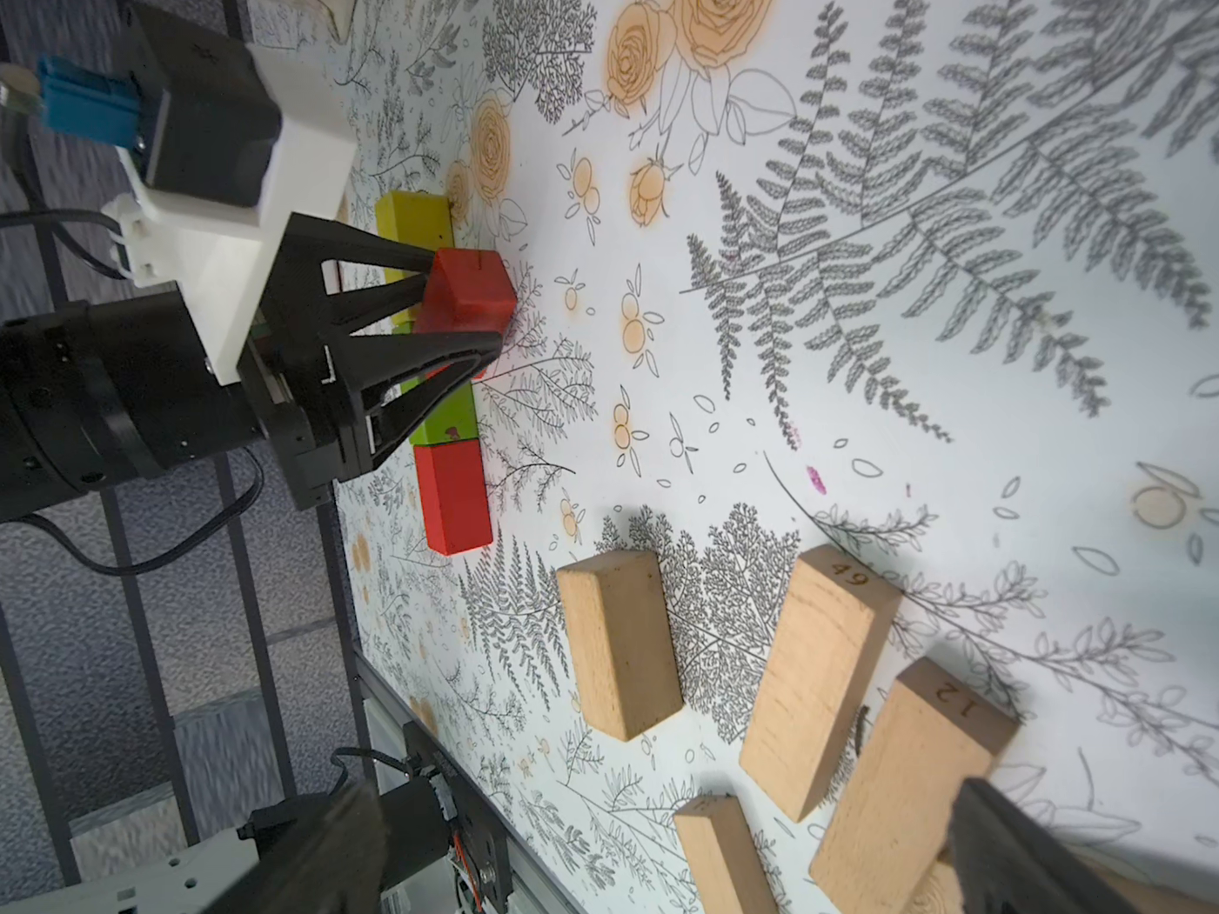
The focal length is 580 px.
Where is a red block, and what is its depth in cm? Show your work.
Location: (449, 465)
Edges: (421, 502), (486, 493)
Apparent size = sqrt((486 - 421)^2 + (502 - 493)^2) = 66 px
True size ≈ 3.5 cm
Depth = focal length * true size / apparent size = 580 * 3.5 / 66 = 30.8 cm
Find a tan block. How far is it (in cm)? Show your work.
Location: (843, 603)
Edges: (767, 665), (861, 700)
Apparent size = sqrt((861 - 767)^2 + (700 - 665)^2) = 100 px
True size ≈ 2.6 cm
Depth = focal length * true size / apparent size = 580 * 2.6 / 100 = 15.1 cm
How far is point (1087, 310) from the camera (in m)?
0.11
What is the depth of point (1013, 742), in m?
0.14
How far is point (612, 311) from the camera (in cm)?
22.0
